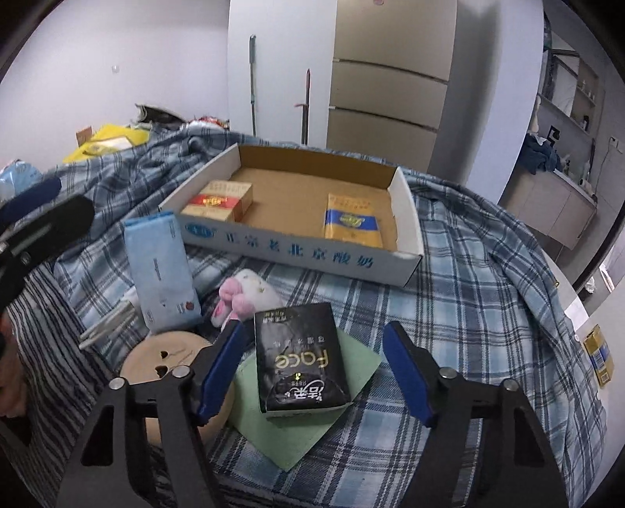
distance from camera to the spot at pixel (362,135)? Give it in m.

Maybe 1.014 m.

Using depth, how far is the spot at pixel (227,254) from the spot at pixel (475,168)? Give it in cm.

I'd say 127.2 cm.

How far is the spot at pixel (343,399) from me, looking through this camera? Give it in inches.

Close to 4.3 in.

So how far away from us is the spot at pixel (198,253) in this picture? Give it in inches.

Around 8.3 in.

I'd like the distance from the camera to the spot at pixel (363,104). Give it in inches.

I'd say 35.7 in.

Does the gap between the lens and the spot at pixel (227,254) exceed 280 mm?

No

